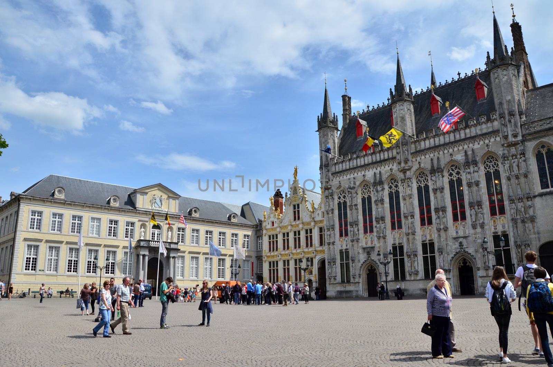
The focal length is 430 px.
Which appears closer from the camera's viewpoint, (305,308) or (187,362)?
(187,362)

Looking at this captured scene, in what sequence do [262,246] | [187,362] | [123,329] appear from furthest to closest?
1. [262,246]
2. [123,329]
3. [187,362]

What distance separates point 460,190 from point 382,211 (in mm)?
7505

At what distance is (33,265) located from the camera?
4512 centimetres

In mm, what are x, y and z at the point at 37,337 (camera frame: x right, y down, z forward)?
(-6751, 4346, 12188)

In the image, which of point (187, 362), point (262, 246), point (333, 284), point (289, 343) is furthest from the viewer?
point (262, 246)

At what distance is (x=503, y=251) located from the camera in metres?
33.2

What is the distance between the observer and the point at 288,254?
54.5 m

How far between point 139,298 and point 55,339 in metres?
17.2

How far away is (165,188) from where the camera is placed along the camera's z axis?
184ft

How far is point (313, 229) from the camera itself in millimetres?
52125

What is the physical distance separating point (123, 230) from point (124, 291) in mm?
41081

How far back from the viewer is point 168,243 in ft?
174

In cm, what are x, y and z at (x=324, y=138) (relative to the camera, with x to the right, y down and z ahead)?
(547, -512, 4891)

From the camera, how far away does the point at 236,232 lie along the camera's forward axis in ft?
203

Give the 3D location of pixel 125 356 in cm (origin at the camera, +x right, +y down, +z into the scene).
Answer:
(-324, 371, 928)

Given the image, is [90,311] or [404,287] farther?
[404,287]

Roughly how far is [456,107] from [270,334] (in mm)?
29949

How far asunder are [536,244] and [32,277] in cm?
4678

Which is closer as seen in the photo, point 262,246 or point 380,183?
point 380,183

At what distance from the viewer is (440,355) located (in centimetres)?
849

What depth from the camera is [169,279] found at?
594 inches

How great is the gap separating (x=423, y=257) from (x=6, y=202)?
149 ft
